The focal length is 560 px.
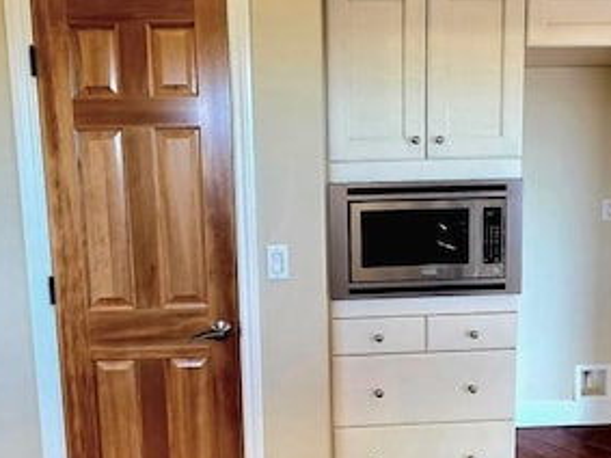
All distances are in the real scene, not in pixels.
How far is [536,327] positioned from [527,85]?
1257mm

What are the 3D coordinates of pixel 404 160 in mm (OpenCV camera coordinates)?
(395, -274, 2190)

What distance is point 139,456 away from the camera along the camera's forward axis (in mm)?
2038

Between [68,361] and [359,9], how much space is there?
1.66m

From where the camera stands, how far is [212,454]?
2.04 metres

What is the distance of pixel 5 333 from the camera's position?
1937mm

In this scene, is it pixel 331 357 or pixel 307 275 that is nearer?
pixel 307 275

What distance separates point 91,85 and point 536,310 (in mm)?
2391

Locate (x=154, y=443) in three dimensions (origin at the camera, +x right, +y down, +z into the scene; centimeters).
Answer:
(-53, 76, 203)

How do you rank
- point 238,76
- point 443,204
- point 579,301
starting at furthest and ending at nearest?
1. point 579,301
2. point 443,204
3. point 238,76

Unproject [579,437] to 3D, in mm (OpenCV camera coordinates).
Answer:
(1433, 1078, 2937)

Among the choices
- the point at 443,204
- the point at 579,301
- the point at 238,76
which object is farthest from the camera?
the point at 579,301

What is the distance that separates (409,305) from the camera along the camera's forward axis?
2.26m

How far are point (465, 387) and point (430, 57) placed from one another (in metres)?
1.34

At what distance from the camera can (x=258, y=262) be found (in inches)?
75.4

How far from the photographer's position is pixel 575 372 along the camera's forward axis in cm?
300

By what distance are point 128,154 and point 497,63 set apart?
1427 mm

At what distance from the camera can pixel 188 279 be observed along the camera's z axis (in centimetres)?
194

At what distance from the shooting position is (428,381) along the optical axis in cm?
232

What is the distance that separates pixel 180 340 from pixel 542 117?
6.74ft

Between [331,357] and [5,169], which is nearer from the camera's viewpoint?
[5,169]

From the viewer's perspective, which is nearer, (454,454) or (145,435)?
(145,435)

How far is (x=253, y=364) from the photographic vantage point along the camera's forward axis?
6.48 ft
